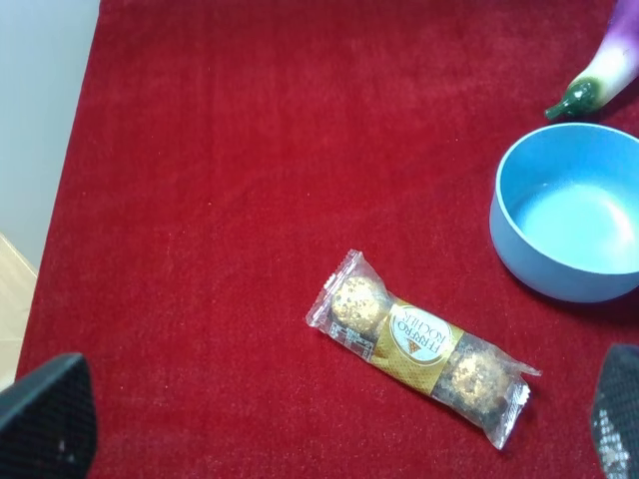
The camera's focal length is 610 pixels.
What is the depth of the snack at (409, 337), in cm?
34.8
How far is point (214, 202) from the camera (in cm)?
45.0
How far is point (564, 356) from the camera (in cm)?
37.2
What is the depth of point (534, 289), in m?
0.397
